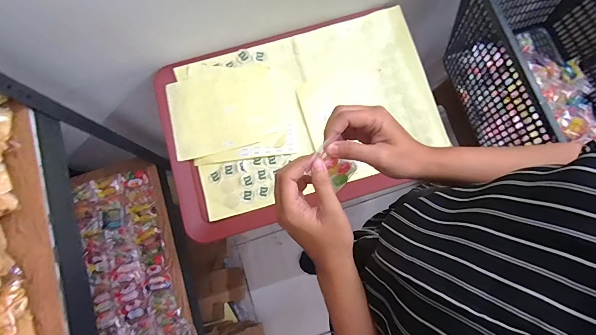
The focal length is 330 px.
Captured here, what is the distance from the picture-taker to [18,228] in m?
0.45

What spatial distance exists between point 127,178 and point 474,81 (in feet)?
2.75

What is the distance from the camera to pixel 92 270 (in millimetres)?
788

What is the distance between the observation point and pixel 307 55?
0.67m

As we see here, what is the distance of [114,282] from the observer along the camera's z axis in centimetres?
77.7

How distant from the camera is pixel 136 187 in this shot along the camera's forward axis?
822 mm

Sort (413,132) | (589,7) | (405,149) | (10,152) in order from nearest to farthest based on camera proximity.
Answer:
1. (405,149)
2. (10,152)
3. (413,132)
4. (589,7)

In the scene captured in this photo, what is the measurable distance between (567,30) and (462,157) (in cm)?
78.9

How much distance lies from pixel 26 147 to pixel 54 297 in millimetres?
206

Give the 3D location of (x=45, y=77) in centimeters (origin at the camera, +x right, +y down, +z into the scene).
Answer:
(-46.7, -16.8, 63.6)

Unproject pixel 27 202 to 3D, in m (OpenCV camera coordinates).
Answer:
(-0.355, 0.047, 0.452)

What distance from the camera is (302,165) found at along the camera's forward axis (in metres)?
0.30

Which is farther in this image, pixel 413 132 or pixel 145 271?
pixel 145 271

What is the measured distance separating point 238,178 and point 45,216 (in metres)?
0.29

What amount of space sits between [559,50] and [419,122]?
54.0cm

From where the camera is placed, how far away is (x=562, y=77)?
31.82 inches

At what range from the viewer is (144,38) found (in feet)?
2.19

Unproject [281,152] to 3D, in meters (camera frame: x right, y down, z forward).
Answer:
(-0.031, -0.031, 0.640)

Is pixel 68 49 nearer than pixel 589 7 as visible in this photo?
Yes

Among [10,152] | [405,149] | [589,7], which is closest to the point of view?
[405,149]

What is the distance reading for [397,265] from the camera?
0.27 m

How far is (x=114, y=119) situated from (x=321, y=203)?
2.335ft

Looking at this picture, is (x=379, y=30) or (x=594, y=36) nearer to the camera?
(x=379, y=30)
